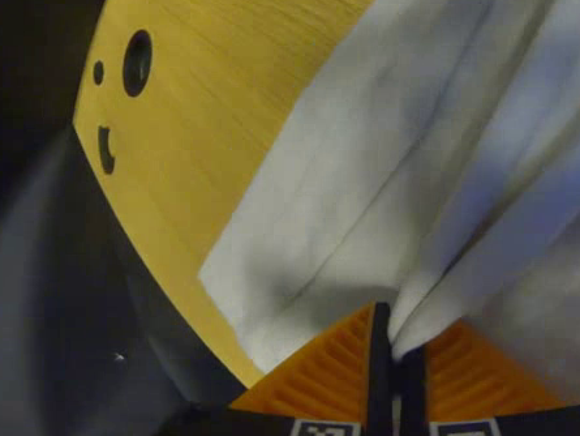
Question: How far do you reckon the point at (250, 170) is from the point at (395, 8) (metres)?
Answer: It comes to 0.11 metres.

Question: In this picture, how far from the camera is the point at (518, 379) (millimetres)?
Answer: About 91 millimetres from the camera.

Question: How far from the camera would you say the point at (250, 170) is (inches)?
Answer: Close to 8 inches.

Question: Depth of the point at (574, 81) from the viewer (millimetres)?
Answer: The point at (574, 81) sits about 88 millimetres away.

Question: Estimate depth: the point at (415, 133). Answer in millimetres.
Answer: Somewhere near 134 millimetres.

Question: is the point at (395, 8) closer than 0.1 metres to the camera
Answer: no

